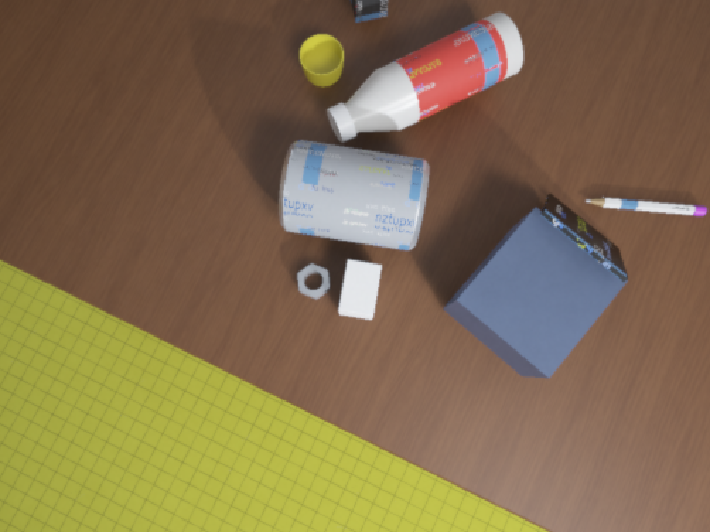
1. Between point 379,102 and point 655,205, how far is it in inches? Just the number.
10
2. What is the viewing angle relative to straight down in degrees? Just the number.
11
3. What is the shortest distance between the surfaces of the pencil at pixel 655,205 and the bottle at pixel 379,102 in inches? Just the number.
5
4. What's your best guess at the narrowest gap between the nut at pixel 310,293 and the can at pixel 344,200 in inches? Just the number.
1
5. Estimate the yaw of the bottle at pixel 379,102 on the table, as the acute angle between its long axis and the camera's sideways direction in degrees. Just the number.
27
